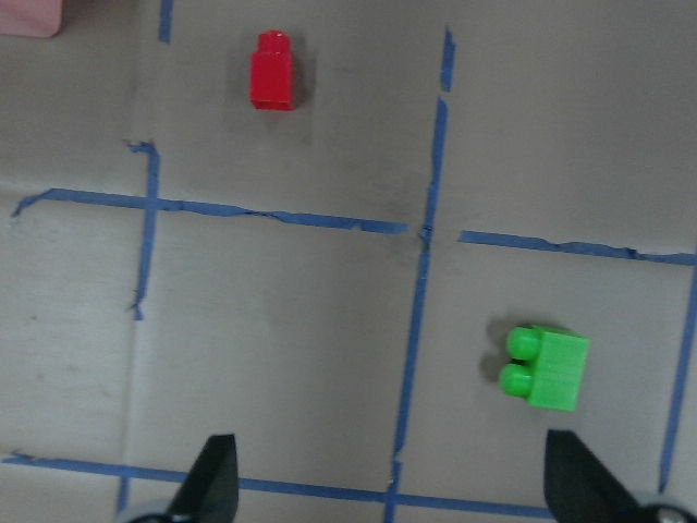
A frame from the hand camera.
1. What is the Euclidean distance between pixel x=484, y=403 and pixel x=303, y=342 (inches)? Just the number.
6.7
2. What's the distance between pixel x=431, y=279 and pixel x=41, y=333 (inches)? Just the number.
13.6
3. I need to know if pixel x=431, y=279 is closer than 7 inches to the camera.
no
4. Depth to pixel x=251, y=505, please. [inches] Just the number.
18.0
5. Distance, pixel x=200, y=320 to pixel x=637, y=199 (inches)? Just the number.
15.4
